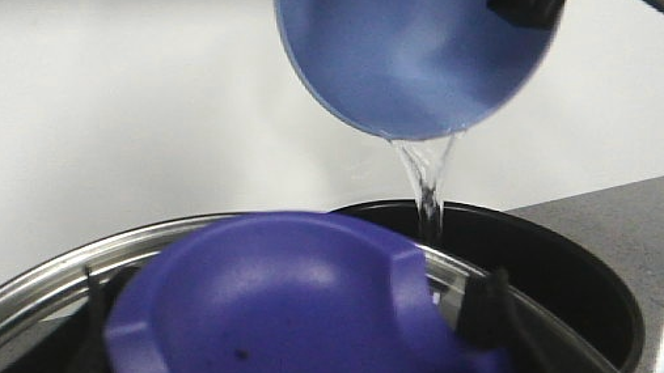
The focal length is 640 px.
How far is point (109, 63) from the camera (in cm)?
46.6
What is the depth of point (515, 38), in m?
0.319
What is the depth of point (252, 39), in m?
0.503
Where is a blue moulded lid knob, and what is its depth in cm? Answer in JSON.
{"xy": [280, 343], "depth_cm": 9.6}
